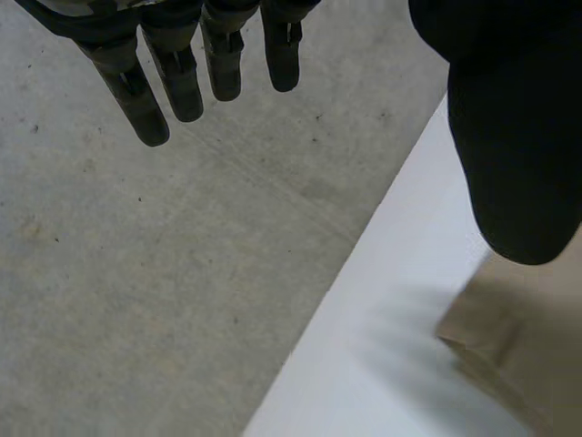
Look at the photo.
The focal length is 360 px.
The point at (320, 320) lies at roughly 52.1 cm from the camera.
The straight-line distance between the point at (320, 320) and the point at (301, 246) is 12.0 cm.
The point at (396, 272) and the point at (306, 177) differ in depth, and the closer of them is the point at (396, 272).
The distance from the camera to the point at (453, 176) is 41.6 cm.
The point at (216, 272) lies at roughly 54.0 cm from the camera.
